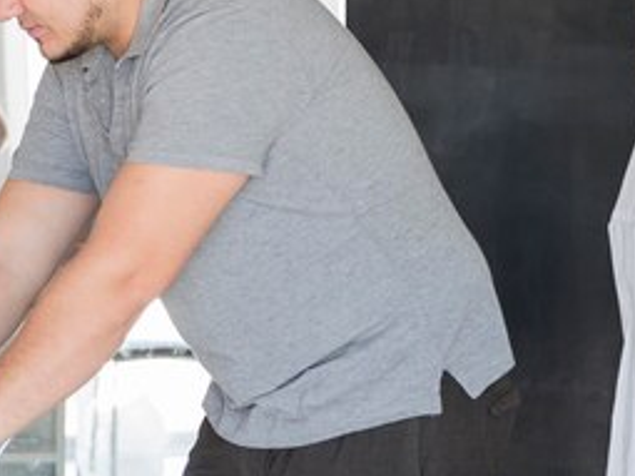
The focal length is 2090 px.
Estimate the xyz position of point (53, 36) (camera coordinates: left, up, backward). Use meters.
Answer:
(0.30, 0.23, -2.37)

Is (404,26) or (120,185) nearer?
(120,185)

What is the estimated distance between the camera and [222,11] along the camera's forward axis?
2.29 metres

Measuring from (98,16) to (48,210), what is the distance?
0.38 meters

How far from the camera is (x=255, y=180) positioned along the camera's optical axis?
233cm

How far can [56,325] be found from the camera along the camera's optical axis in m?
2.19

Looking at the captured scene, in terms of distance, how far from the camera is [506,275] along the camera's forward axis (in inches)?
151

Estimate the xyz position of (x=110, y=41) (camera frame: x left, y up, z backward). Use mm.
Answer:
(234, 223, -2388)

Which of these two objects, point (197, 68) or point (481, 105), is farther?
point (481, 105)

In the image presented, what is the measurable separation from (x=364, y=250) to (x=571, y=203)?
1.54 meters

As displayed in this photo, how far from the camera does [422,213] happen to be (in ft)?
7.88

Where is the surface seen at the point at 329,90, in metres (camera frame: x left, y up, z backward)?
(-0.01, 0.16, -2.34)

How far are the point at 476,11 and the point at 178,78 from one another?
1.68 meters

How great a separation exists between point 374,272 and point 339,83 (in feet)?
0.71

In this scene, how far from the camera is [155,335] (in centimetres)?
392

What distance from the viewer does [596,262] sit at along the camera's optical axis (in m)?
3.85

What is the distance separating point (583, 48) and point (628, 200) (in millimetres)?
1582

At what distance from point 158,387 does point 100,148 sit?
4.77 ft

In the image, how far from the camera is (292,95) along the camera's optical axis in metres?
2.30

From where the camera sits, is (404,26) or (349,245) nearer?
(349,245)

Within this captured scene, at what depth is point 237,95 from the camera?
225 cm
